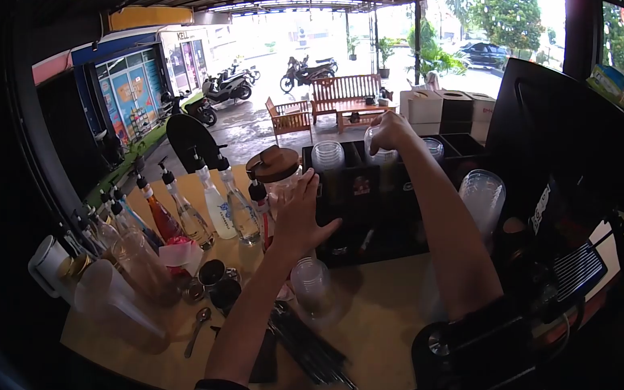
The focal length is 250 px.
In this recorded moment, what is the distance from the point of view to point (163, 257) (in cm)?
53.8

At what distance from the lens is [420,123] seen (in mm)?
722

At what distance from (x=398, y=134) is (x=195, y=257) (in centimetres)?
56.1

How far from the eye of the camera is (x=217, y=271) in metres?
0.523

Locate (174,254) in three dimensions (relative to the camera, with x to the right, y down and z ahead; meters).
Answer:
(-0.353, 0.147, 0.544)

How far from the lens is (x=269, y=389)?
0.350 metres

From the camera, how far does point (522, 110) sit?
0.323 metres

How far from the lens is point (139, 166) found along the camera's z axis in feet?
13.870

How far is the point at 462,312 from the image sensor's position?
0.184 metres

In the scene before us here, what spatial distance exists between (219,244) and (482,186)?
648mm

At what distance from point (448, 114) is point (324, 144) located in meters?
1.286

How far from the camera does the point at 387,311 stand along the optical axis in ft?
1.470

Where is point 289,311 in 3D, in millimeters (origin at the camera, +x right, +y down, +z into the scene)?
(-50, 238, 466)

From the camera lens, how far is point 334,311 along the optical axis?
46.4 cm

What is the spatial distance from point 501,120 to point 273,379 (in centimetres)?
68.5

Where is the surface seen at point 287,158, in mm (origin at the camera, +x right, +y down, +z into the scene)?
(-56, -82, 548)

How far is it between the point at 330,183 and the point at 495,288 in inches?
13.89
